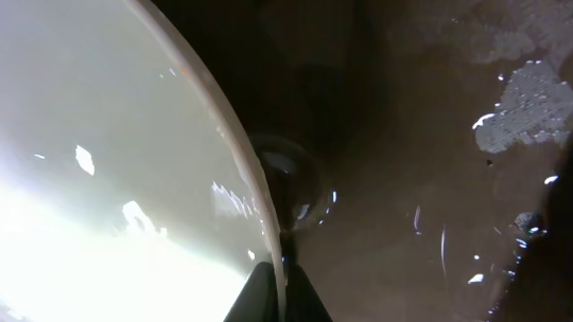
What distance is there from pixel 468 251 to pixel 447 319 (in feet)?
0.081

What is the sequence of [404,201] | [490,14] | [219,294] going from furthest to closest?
[219,294] → [404,201] → [490,14]

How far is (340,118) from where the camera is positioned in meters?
0.079

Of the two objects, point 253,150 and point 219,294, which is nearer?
point 253,150

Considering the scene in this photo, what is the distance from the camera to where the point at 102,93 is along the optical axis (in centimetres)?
9.0

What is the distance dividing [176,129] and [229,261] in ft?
0.136

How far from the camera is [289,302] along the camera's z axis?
2.86 inches

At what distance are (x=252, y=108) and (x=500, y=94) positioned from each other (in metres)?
0.053

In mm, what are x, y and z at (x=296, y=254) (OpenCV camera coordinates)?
(3, 27, 100)

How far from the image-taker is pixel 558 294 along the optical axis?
0.281 feet

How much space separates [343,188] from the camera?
0.087 meters

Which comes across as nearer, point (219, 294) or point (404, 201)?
point (404, 201)

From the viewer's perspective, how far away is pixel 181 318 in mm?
120

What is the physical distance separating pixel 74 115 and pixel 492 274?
119mm

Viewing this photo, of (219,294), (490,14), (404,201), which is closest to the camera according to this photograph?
(490,14)

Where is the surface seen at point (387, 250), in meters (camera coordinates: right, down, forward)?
(0.027, 0.024, 0.092)

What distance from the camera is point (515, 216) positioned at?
0.080m

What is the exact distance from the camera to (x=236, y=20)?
7.5cm

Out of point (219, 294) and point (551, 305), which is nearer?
point (551, 305)

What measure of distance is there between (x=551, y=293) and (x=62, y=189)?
5.56 inches

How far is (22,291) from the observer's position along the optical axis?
0.137 m

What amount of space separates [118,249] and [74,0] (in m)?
0.076

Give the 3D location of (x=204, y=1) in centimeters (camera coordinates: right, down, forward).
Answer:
(-1.8, -3.5, 7.5)
